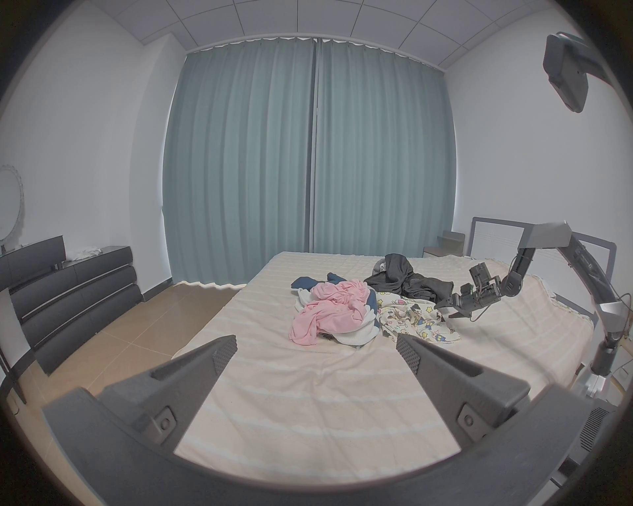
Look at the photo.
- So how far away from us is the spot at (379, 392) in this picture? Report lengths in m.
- 0.292 m
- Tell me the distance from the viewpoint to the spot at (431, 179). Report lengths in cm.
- 160.6 cm
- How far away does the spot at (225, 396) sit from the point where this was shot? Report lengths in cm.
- 26.0 cm
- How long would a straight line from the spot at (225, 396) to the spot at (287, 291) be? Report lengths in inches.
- 21.1 in
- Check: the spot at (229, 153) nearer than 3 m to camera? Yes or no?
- Yes
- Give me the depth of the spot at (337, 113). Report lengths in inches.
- 54.6 in
